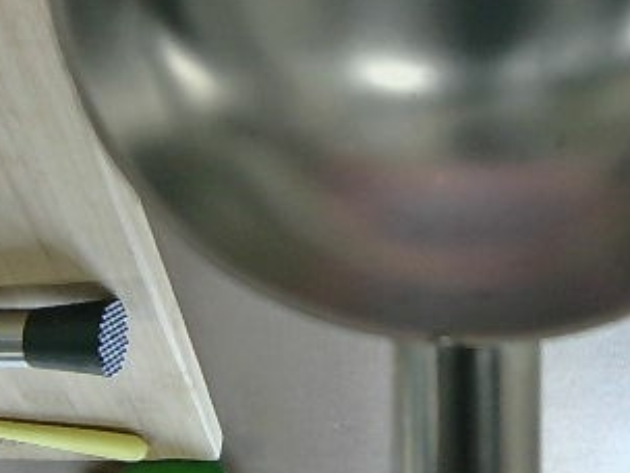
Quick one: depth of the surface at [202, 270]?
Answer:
42.3 centimetres
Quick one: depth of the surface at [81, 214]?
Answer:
37.2 centimetres
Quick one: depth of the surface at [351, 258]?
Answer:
16.8 centimetres
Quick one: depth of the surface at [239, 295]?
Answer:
43.8 centimetres
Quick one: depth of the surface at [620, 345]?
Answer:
44.8 centimetres
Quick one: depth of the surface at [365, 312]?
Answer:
17.2 centimetres
